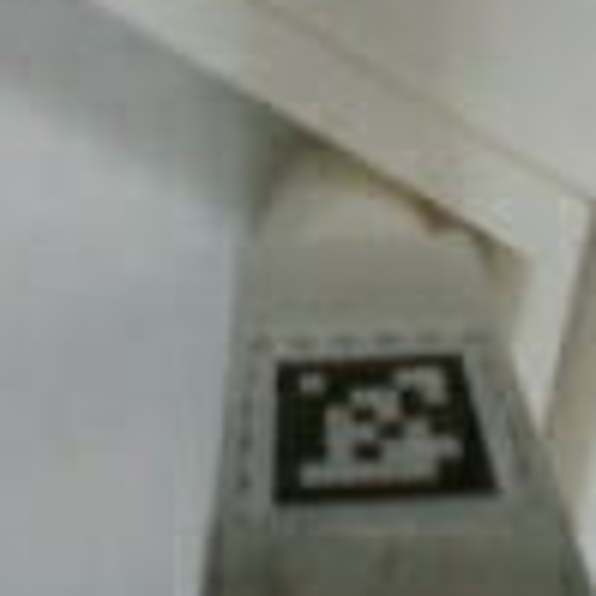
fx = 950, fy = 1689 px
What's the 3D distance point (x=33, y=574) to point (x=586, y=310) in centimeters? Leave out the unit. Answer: 9.2
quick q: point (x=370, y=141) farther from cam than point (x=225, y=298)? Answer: No
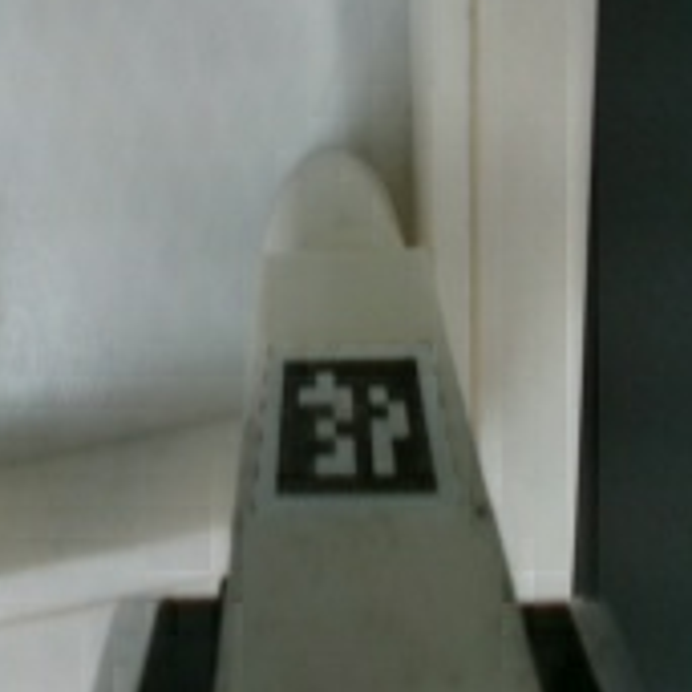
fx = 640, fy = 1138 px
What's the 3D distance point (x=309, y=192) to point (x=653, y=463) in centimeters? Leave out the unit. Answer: 10.6
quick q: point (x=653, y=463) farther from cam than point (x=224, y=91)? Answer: Yes
